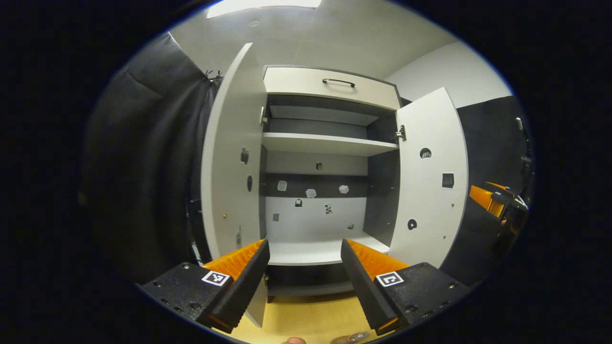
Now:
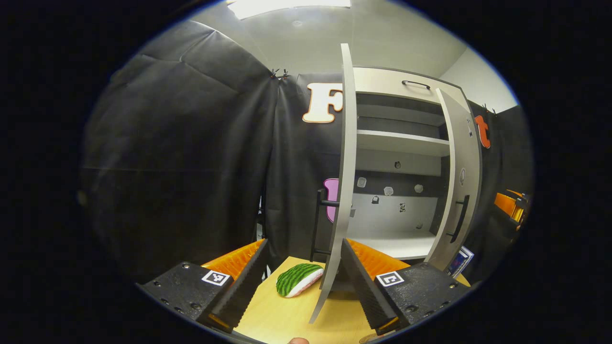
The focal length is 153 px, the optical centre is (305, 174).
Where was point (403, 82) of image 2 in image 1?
[324, 80]
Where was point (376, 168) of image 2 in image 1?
[296, 170]
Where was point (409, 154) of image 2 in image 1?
[331, 154]
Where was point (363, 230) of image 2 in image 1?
[289, 234]
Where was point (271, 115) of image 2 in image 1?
[195, 119]
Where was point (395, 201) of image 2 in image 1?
[320, 203]
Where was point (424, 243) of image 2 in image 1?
hidden
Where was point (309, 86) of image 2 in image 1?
hidden
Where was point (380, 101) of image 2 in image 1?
[297, 101]
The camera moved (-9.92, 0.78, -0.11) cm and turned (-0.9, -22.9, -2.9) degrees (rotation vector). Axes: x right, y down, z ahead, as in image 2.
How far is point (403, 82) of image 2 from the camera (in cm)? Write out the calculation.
Same point in image 1: (324, 80)
Lens distortion: too large to triangulate
Depth ~ 35.2 cm
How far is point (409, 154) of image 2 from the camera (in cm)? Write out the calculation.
Same point in image 1: (331, 154)
Lens distortion: too large to triangulate
Depth ~ 60.0 cm
